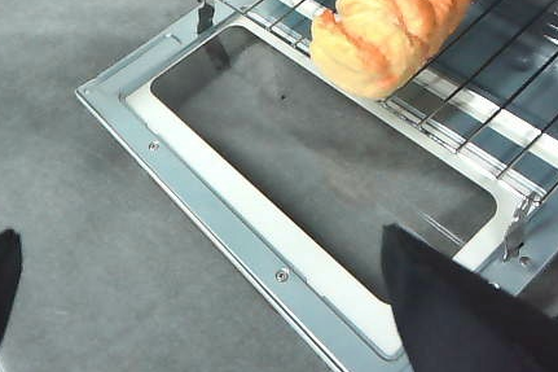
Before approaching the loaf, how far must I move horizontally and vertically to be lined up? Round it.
right by 10cm, then up by 1cm
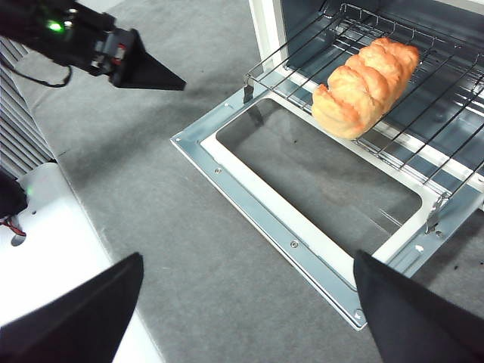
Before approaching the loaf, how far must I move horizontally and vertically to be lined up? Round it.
right by 10cm, then up by 4cm
